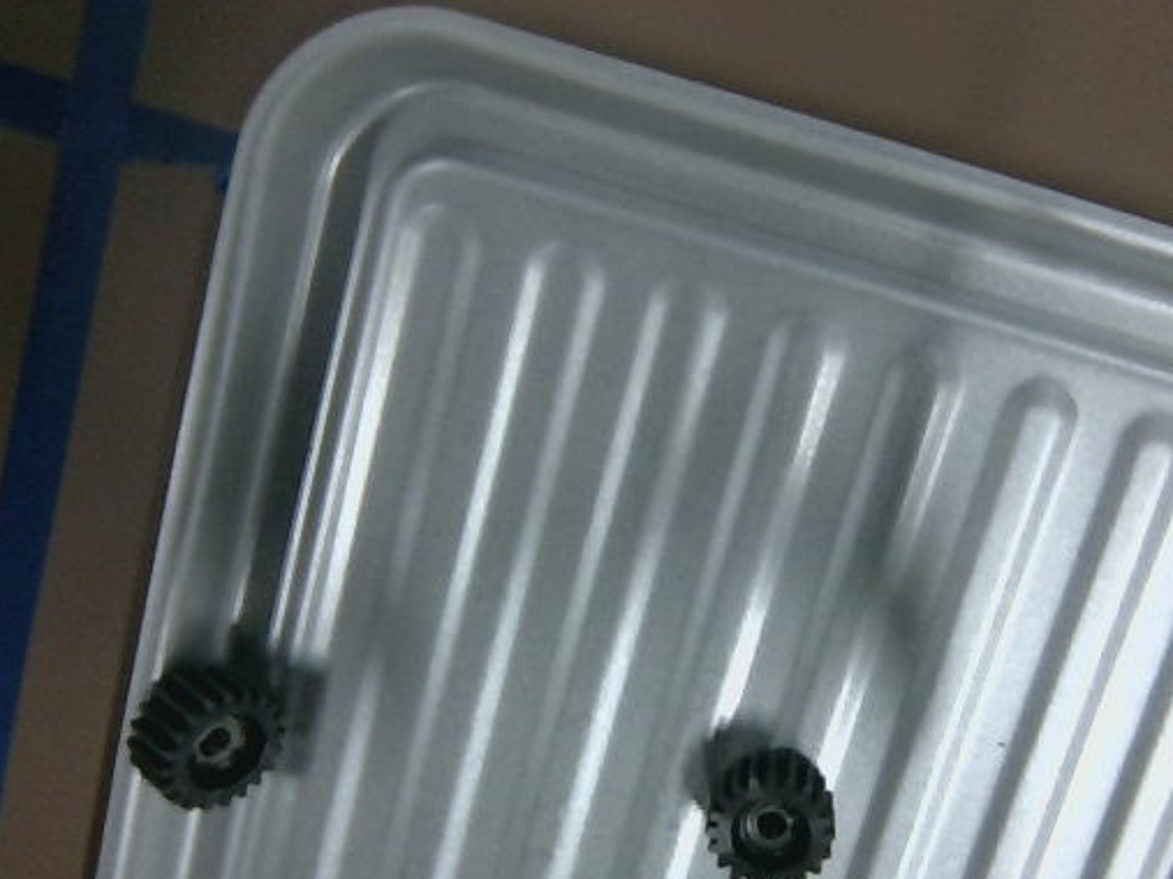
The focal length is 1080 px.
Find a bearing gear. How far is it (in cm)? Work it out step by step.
Pixel: (771, 829)
Opposite edges: (709, 820), (834, 820)
Apparent size = 834 - 709 = 125 px
True size ≈ 2.1 cm
Distance from the camera = focal length × true size / apparent size = 1080 × 2.1 / 125 = 18.1 cm
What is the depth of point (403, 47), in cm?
15.9
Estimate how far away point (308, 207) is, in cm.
16.8
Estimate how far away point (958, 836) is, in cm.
19.2
